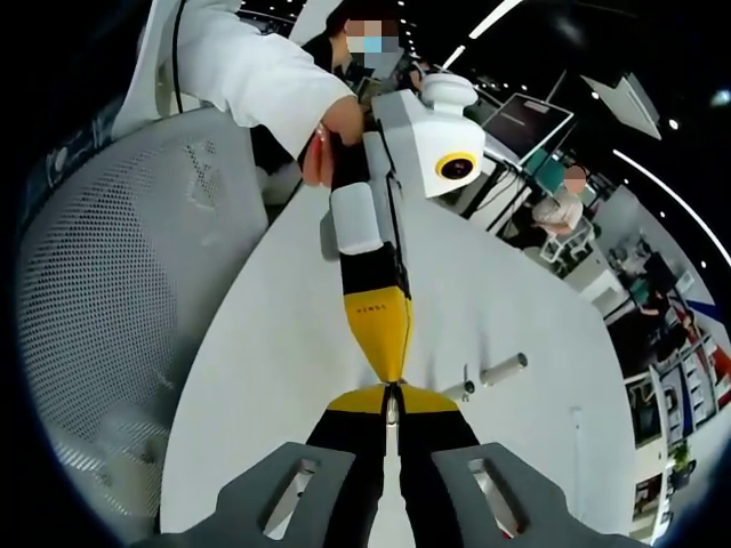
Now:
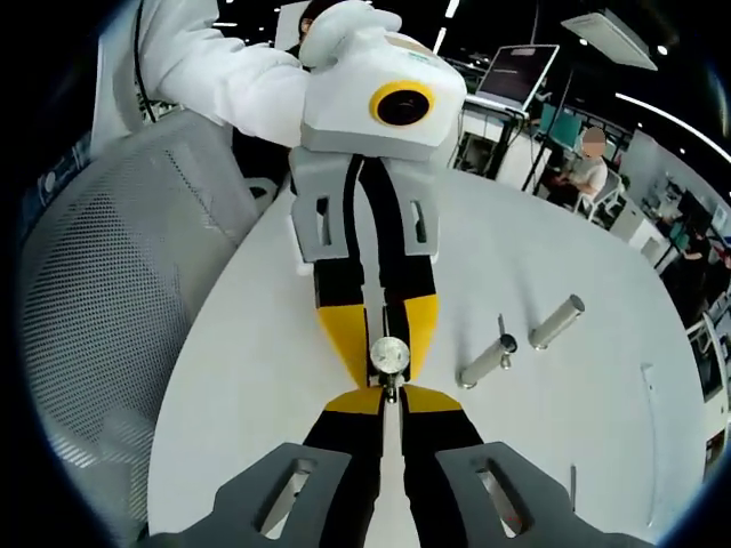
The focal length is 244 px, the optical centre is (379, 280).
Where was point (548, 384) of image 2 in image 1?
[491, 415]
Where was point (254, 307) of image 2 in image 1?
[263, 328]
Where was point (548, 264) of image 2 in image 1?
[506, 315]
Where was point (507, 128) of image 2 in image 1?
[498, 171]
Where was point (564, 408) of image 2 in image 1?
[502, 435]
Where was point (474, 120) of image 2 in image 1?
hidden
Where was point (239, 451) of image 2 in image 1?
[255, 457]
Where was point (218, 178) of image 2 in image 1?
[234, 186]
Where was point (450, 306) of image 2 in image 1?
[424, 346]
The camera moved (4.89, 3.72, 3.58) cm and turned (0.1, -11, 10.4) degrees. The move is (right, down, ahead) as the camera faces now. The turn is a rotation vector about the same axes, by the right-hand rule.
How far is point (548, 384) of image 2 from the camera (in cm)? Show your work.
Match in image 1: (491, 415)
Lens distortion: too large to triangulate
Estimated depth ≈ 16.9 cm
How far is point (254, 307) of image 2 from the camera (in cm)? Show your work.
Match in image 1: (263, 328)
Lens distortion: too large to triangulate
Estimated depth ≈ 18.5 cm
